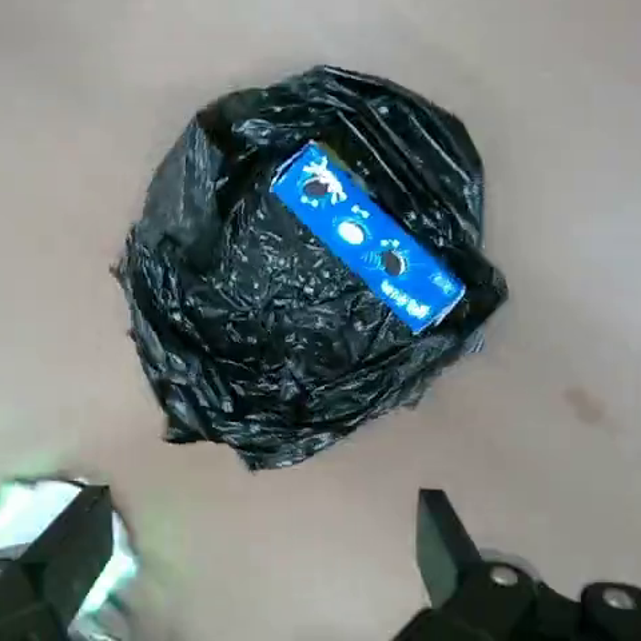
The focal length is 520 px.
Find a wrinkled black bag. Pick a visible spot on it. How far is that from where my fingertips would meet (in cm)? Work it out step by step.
Where the fingertips would meet: pixel (267, 496), depth ≈ 15.6 cm
Wrinkled black bag: pixel (270, 353), depth ≈ 53.3 cm
Ahead = object depth - fingertip depth = 53.3 - 15.6 = 37.7 cm
Right of the fingertips ≈ -1.7 cm
Down from the fingertips ≈ -2.5 cm
Straight-line distance = √(ahead² + right² + down²) = √(37.7² + (-1.7)² + (-2.5)²) = 37.8 cm
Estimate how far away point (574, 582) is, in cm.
58.0
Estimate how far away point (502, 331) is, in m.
0.492
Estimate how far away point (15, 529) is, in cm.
65.7
